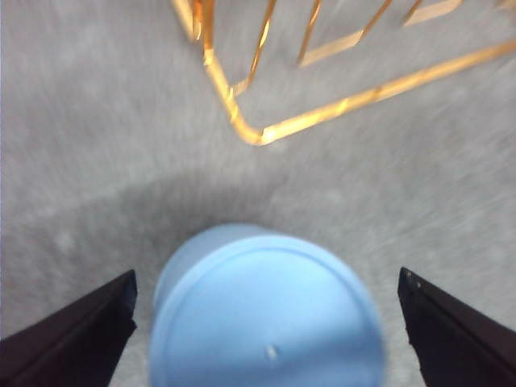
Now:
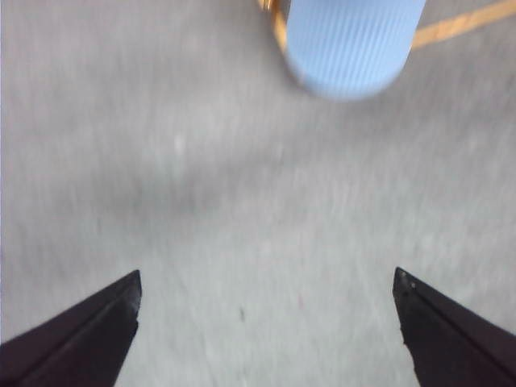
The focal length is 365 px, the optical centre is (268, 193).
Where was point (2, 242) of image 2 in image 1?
out of view
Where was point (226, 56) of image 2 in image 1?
[140, 113]
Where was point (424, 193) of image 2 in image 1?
hidden
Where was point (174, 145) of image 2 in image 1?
[56, 246]
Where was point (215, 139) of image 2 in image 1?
[121, 233]
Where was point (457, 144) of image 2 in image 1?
[450, 228]
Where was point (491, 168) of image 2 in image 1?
[493, 258]
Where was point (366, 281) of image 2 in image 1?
out of view
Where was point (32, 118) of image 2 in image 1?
out of view
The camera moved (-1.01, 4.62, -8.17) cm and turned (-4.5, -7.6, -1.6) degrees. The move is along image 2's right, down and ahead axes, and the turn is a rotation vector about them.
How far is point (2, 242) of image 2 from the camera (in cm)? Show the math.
Match in image 1: out of view, so can't triangulate
Estimated depth ≈ 27.0 cm
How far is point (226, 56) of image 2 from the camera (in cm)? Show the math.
Match in image 1: (140, 113)
Lens distortion: small
Corrected for the turn = (140, 113) rotated by (4.5, 7.6, 1.6) degrees = (193, 83)
Disparity in x = 193 - 226 = -33 px
Pixels from centre = 193 - 268 = -75 px
Depth = (focal length * move right - pixels from centre * move ahead) / disparity = (365 * (-1.01) - (-75) * (-8.17)) / (-33) = (-368.65 - 612.75) / (-33) = -981.4 / (-33) = 29.7 cm
